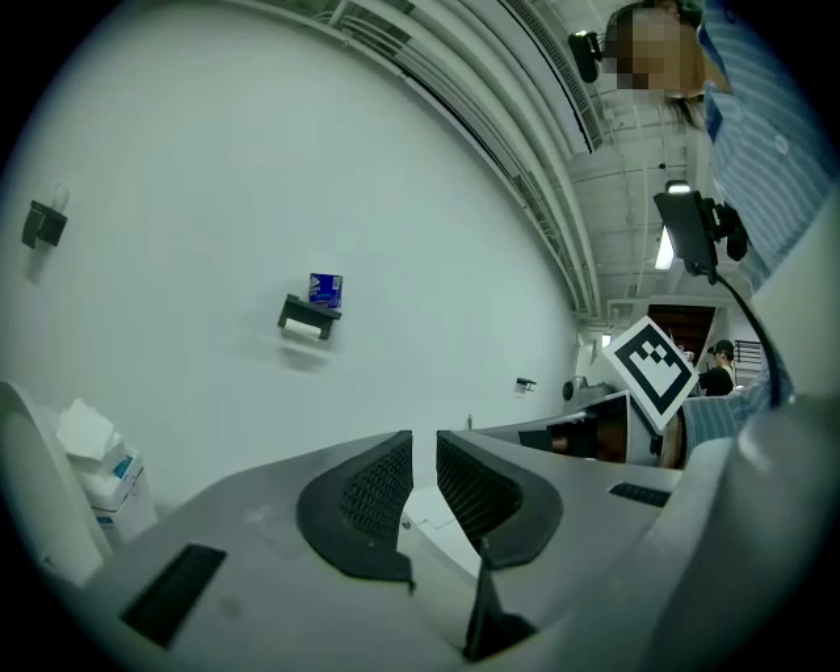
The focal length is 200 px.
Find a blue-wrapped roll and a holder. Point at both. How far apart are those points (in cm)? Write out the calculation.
Blue-wrapped roll: at (324, 290), depth ≈ 53.9 cm
Holder: at (311, 318), depth ≈ 60.9 cm
Offset across the image ≈ 11.1 cm
Depth offset = 60.9 - 53.9 = 7.0 cm
Total distance = √(offset across the image² + depth offset²) = √(11.1² + 7.0²) = 13.1 cm
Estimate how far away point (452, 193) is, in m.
1.002
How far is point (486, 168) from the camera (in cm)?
123.3
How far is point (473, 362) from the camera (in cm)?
119.6
